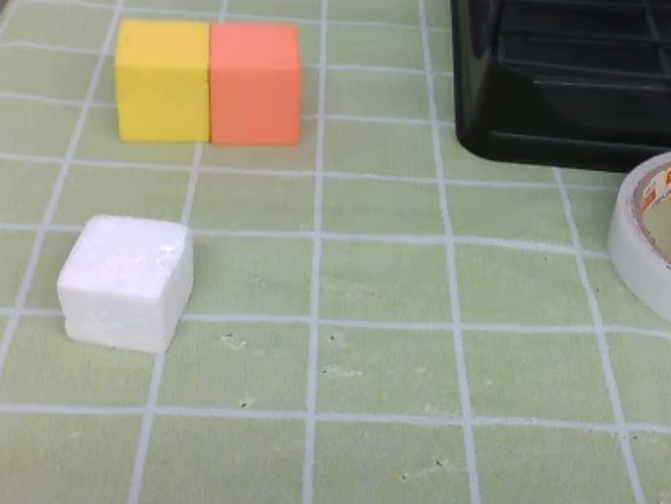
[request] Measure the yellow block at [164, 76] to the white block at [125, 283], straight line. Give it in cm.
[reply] roughly 11.0 centimeters
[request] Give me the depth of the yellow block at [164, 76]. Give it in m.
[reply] Its depth is about 0.400 meters.
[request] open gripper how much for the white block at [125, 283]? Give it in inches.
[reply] Close to 1.7 inches.
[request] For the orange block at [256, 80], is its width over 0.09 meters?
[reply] no
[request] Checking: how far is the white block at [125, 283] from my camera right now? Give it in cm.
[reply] It's roughly 32.1 centimeters from the lens.
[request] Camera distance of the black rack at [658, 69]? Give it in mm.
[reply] Roughly 449 millimeters.
